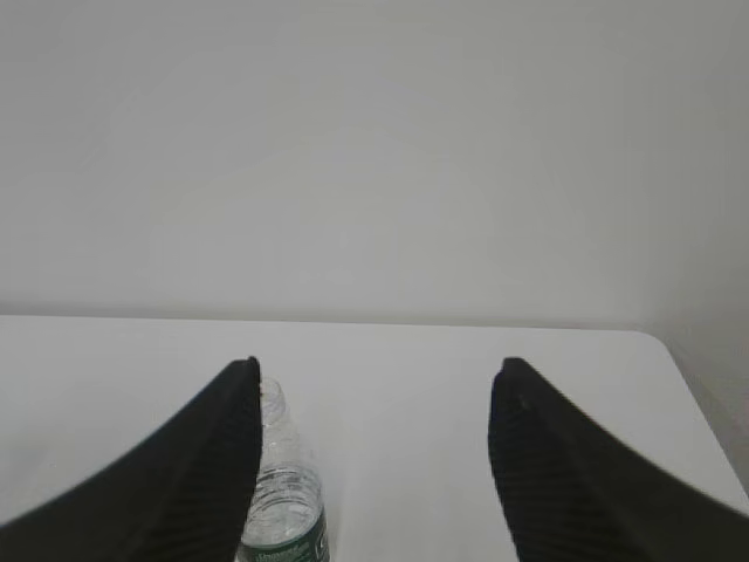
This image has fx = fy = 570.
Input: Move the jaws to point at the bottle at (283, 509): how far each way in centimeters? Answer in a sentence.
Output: Translate 5.0 cm to the left and 20.4 cm down.
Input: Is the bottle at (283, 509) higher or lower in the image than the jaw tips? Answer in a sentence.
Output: In the image, the bottle at (283, 509) appears lower than the jaw tips.
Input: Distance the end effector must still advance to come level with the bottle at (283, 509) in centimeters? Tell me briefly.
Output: 15.3 cm forward.
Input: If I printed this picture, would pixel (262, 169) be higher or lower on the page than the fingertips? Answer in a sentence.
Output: In the picture, pixel (262, 169) appears higher than the fingertips.
